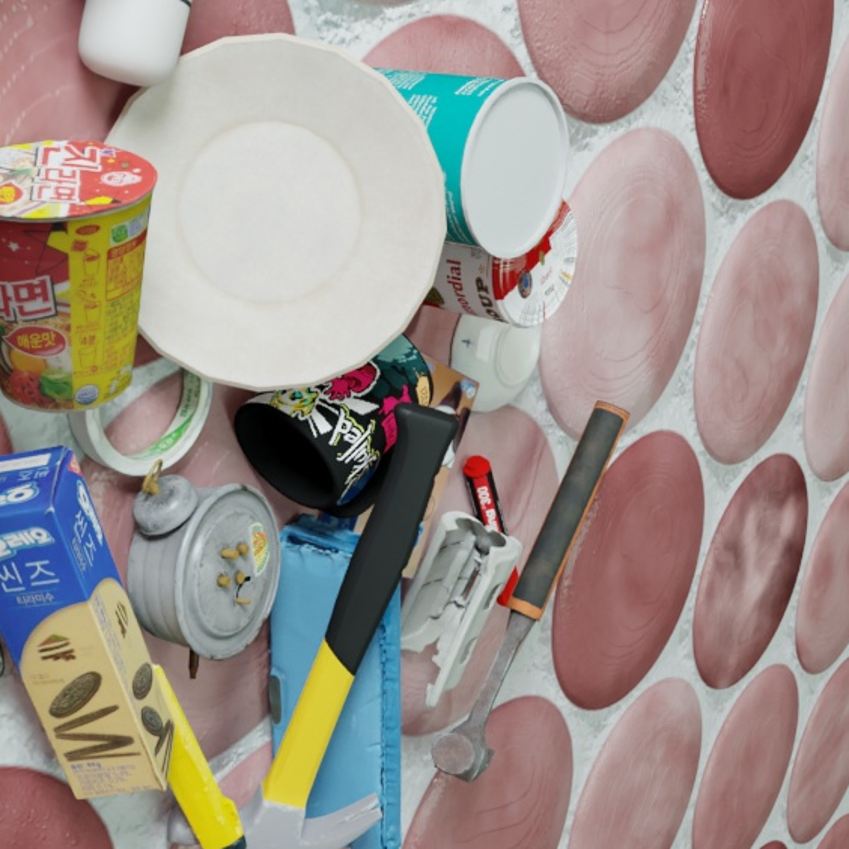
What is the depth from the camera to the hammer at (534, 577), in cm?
107.9
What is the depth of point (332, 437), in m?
0.83
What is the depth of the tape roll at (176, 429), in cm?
77.8
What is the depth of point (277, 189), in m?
0.73
